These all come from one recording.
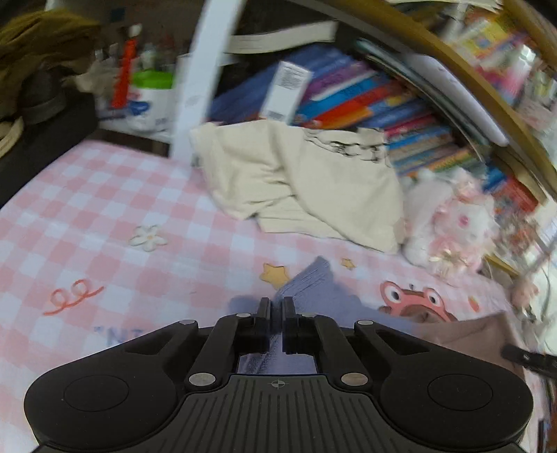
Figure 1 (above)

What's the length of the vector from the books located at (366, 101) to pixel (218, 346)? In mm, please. They're about 419 millimeters apart.
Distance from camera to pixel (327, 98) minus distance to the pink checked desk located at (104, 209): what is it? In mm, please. 122 millimeters behind.
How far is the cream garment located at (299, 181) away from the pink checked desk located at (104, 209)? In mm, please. ~243 millimeters
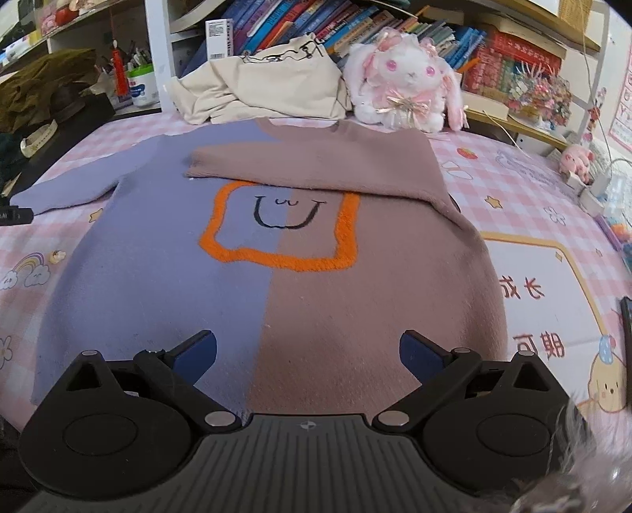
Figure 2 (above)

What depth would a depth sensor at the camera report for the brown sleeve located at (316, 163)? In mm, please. Looks like 319 millimeters.
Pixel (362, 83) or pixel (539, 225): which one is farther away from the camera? Pixel (362, 83) is more distant.
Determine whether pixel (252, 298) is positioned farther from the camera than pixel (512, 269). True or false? False
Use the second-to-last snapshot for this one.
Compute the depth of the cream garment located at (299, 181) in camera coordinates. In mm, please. Roughly 334 millimeters.
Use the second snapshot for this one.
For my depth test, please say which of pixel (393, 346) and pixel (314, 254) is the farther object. The farther one is pixel (314, 254).
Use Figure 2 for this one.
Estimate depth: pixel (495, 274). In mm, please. Roughly 215 millimeters.
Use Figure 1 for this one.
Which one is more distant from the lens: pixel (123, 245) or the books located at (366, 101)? The books located at (366, 101) is the more distant one.
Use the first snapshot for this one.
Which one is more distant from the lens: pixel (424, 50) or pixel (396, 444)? My answer is pixel (424, 50).
